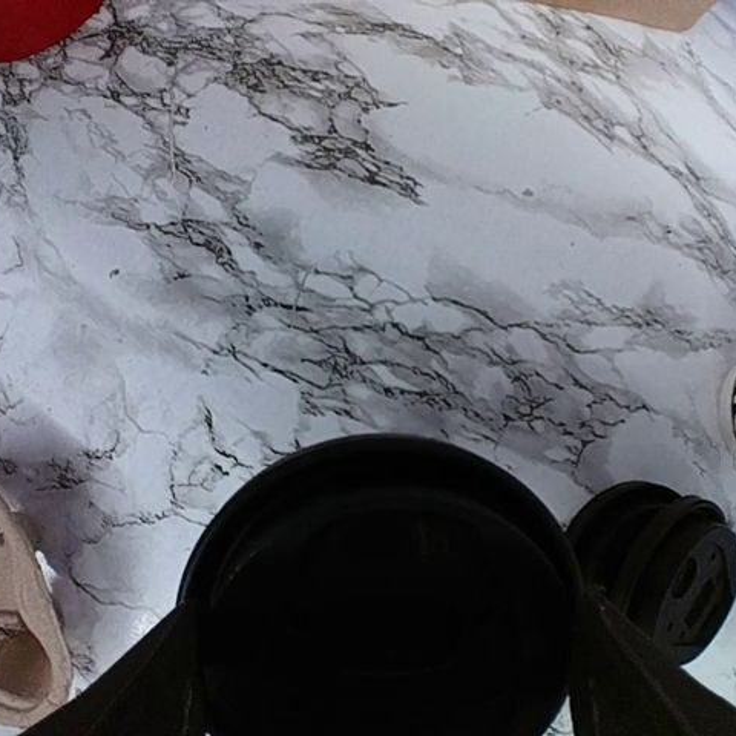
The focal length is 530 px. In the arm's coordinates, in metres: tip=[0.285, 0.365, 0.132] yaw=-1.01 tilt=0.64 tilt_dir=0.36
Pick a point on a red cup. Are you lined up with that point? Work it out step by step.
Red cup: at (0, 31)
Spot straight below the gripper: (390, 632)
Gap right in the picture ≈ -0.195 m
Gap up in the picture ≈ 0.249 m
Picture right, in the arm's axes = (cos(yaw), sin(yaw)) = (cos(-1.01), sin(-1.01)) = (0.532, -0.847)
Picture up, in the arm's axes = (-sin(yaw), cos(yaw)) = (0.847, 0.532)
Move = gap right × picture right + gap up × picture up = -0.195 × (0.532, -0.847) + 0.249 × (0.847, 0.532) = (0.107, 0.298) m
Target = tip + move = (0.285, 0.365) + (0.107, 0.298) = (0.392, 0.663) m
Distance to move = √(0.107² + 0.298²) = 0.317 m
Lined up (within 0.02 m)? 0.317 ≥ 0.02, so no
